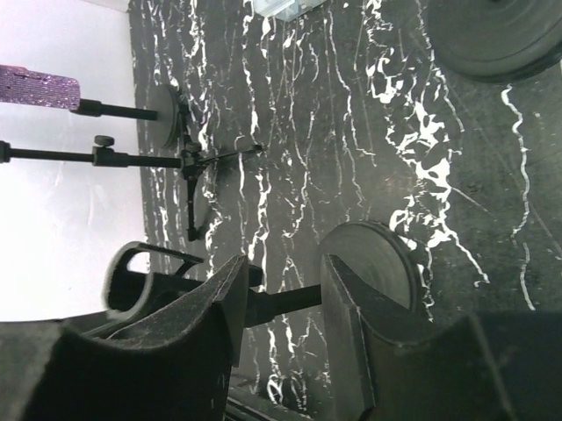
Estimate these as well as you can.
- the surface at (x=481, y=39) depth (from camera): 25 centimeters.
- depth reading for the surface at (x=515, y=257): 25 centimeters.
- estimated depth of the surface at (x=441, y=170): 29 centimeters.
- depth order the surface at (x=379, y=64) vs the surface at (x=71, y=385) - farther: The surface at (x=379, y=64).
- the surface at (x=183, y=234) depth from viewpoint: 63 centimeters.
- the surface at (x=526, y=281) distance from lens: 25 centimeters.
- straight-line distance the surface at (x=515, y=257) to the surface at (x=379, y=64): 19 centimeters.
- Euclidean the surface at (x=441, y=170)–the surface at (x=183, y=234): 45 centimeters.
